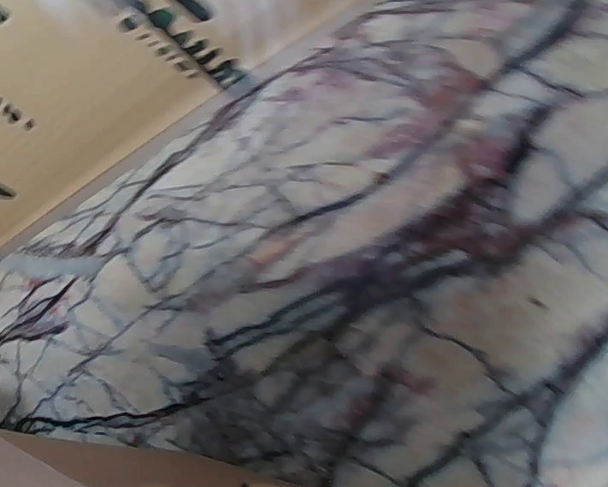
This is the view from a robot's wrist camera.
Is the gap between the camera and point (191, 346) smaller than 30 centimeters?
No.
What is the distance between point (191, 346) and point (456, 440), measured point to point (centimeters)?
20.7 centimeters.
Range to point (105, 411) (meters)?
0.435 meters.
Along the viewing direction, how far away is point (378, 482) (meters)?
0.307 meters.
